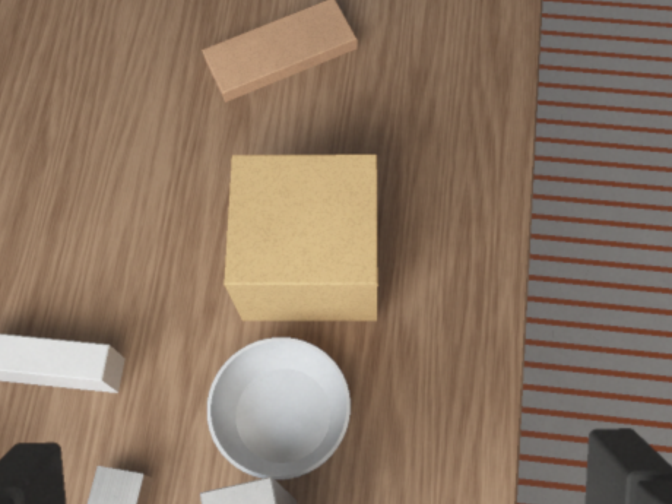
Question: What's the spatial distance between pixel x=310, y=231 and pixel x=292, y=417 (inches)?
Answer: 4.9

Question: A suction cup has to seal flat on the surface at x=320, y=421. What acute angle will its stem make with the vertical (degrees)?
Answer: 1

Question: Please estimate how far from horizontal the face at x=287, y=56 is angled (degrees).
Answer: 1

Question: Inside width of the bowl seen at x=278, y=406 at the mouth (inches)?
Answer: 3.4

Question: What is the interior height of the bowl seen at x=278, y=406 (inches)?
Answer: 1.1

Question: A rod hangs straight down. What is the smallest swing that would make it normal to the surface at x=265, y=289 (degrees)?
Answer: 88

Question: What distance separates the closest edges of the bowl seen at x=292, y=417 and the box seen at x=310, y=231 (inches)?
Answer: 0.9

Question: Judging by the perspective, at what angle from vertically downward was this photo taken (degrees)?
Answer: 22

